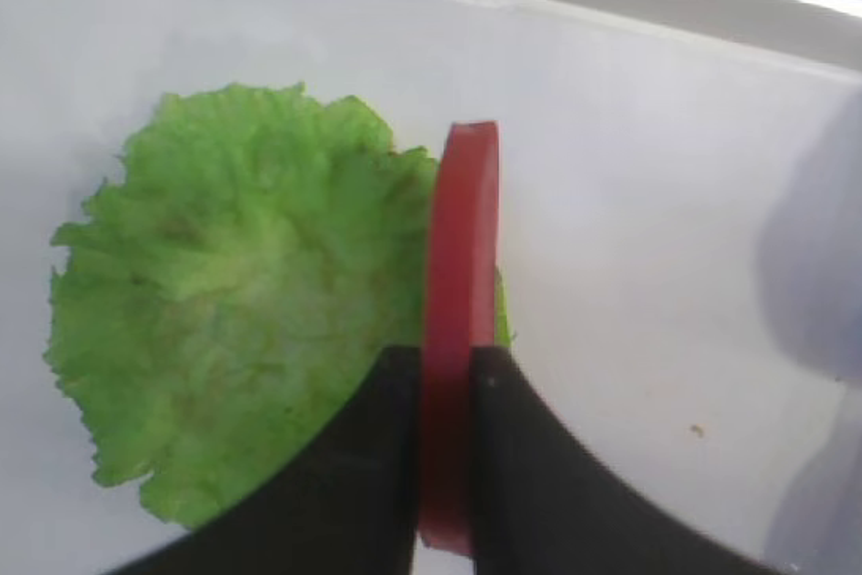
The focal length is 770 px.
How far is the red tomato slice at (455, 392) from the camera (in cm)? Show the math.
Real size ≈ 6.9 cm
Opposite edges: (447, 549), (470, 123)
Size in pixels = √((470 - 447)² + (549 - 123)²) = 427 px
Distance from the camera = focal length × real size / size in pixels = 770 × 6.9 / 427 = 12.4 cm
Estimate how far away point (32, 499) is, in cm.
24.2
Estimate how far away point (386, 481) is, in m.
0.079
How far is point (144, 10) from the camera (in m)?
0.218
